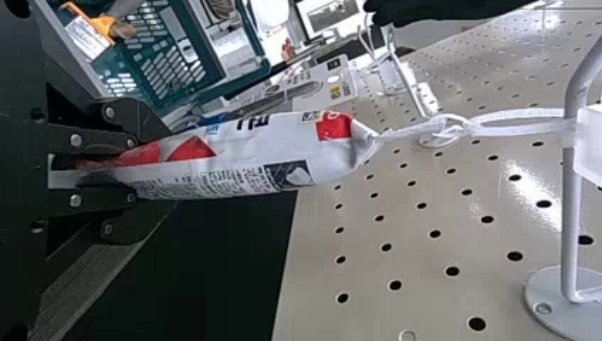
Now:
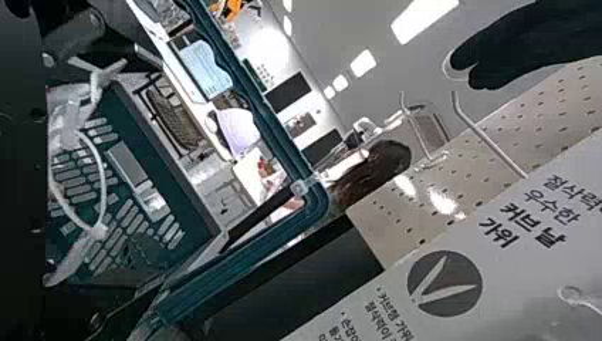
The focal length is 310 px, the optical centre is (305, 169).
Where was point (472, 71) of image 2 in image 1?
[374, 14]
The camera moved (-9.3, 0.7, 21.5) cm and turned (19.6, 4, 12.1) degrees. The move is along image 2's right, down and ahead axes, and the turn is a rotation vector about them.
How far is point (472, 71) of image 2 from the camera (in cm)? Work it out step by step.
In image 1: (374, 14)
Lens distortion: small
Corrected for the turn = (374, 14) rotated by (-19.6, -4, -12.1) degrees = (326, 124)
Shift in x = 326 - 472 = -146 px
Pixels from centre = 326 - 305 = 21 px
Depth = (focal length * move right - pixels from centre * move ahead) / shift = (310 * (-9.3) - 21 * 21.5) / (-146) = (-2883 - 451.5) / (-146) = -3334.5 / (-146) = 22.8 cm
